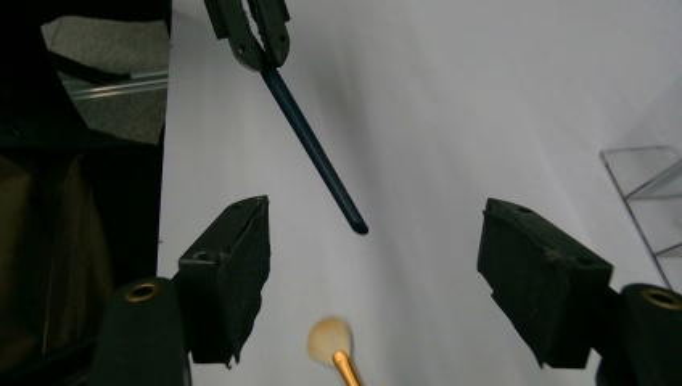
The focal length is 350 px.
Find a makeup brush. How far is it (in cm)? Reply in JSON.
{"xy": [330, 333], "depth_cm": 20.0}
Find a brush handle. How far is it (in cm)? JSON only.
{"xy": [341, 361], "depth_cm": 19.3}
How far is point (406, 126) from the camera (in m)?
0.28
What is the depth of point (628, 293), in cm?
6.4
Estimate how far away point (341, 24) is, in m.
0.34
